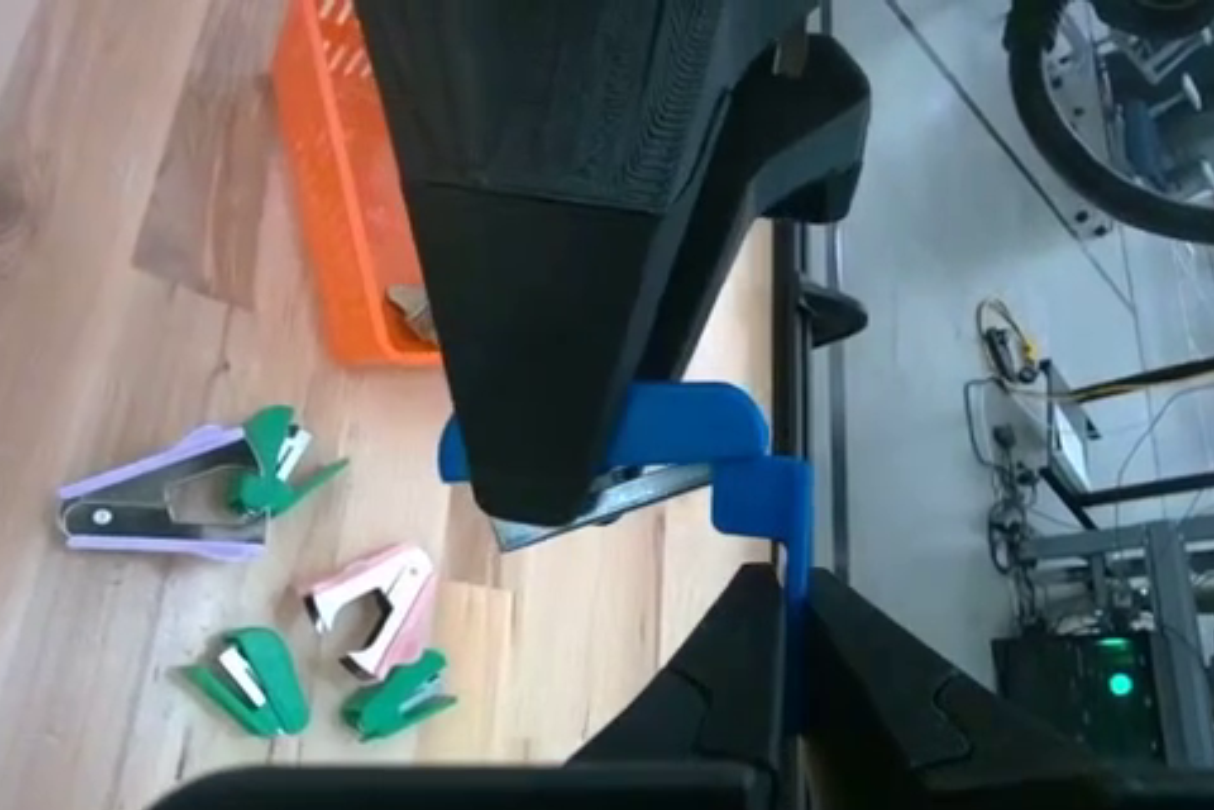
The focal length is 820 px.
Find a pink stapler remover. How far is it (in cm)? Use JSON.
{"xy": [390, 578], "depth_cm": 31.1}
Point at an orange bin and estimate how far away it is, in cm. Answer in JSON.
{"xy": [335, 125], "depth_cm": 28.3}
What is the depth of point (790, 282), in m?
0.572
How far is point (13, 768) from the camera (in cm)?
23.0
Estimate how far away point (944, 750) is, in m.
0.060
